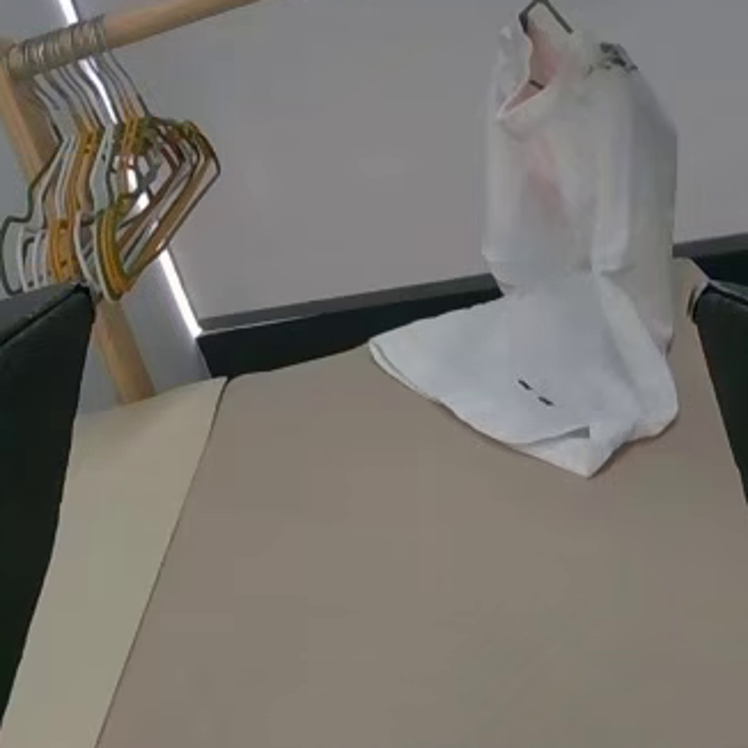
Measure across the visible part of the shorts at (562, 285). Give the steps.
Real size ≈ 24.6 cm
Endpoints: (496, 442), (648, 82)
Size in pixels = √((648 - 496)² + (442 - 82)²) = 391 px
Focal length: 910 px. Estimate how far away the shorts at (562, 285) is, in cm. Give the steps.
Distance from the camera = focal length × real size / size in pixels = 910 × 24.6 / 391 = 57.3 cm
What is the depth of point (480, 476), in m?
0.53
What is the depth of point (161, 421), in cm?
74.1
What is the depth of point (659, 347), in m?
0.58
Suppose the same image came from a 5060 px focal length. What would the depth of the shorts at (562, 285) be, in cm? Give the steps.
Distance from the camera = focal length × real size / size in pixels = 5060 × 24.6 / 391 = 318.4 cm
